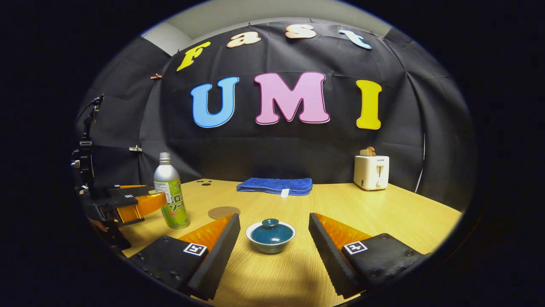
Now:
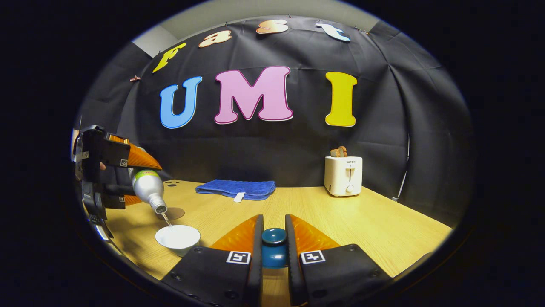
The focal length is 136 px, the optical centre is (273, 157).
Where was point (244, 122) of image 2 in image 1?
[284, 123]
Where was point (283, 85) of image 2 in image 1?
[320, 90]
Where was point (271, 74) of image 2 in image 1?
[308, 79]
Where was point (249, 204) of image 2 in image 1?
[297, 199]
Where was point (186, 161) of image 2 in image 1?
[222, 160]
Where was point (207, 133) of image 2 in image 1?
[247, 132]
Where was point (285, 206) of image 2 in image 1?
[329, 200]
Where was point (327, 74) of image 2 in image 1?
[357, 82]
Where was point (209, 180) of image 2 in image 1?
[245, 178]
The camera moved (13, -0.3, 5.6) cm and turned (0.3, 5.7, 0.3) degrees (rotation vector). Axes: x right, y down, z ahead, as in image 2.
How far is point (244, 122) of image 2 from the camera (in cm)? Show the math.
Same point in image 1: (284, 123)
Lens distortion: too large to triangulate
Estimated depth ≈ 61.7 cm
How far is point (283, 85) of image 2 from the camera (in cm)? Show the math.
Same point in image 1: (320, 90)
Lens distortion: too large to triangulate
Estimated depth ≈ 55.1 cm
